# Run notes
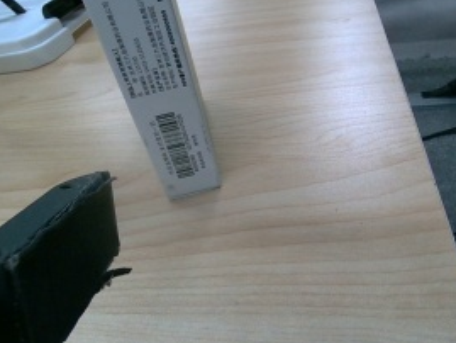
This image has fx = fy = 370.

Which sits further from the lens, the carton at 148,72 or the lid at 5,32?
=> The lid
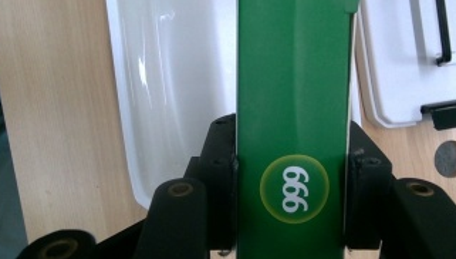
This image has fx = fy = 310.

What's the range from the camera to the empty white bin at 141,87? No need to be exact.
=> ~0.35 m
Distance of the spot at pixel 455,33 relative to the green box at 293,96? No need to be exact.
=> ~0.39 m
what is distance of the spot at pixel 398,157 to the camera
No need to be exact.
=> ~0.37 m
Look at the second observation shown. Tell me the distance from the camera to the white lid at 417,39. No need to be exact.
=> ~0.34 m
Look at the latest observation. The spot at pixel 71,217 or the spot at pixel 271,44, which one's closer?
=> The spot at pixel 271,44
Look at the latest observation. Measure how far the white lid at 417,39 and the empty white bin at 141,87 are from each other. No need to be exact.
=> ~0.32 m
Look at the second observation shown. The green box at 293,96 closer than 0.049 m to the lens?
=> No
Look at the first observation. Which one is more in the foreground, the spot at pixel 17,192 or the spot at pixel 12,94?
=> The spot at pixel 17,192
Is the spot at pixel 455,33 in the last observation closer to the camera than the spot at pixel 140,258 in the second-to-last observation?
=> No
